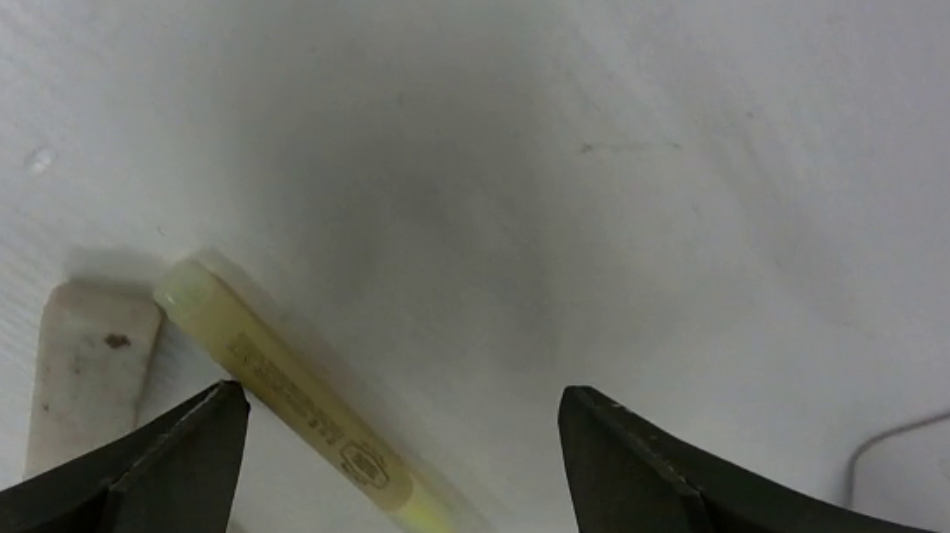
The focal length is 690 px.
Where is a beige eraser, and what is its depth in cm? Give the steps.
Position in the image: (92, 375)
Edges: (36, 375), (144, 387)
Span in the image = sqrt((144 - 36)**2 + (387 - 375)**2) = 109 px
Physical span ~ 2.0 cm
Depth = focal length * physical span / span in the image = 690 * 2.0 / 109 = 12.7 cm
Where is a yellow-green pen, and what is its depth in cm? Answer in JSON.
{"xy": [316, 408], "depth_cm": 15.2}
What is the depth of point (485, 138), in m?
0.12
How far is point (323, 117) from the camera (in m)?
0.12
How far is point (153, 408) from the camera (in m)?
0.15
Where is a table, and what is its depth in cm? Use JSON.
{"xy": [631, 63], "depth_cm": 11.7}
